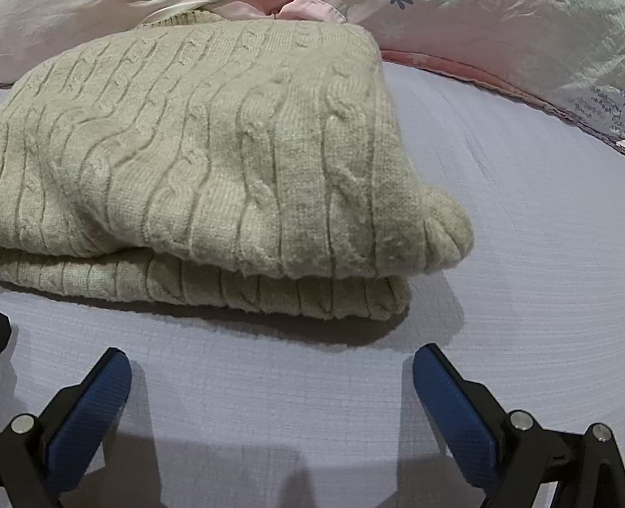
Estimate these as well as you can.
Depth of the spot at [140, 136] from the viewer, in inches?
about 4.0 in
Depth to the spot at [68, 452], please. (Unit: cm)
about 5.3 cm
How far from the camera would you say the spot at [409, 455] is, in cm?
about 9.6 cm
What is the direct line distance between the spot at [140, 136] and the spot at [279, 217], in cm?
about 6.0 cm
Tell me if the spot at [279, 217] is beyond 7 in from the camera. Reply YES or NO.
NO
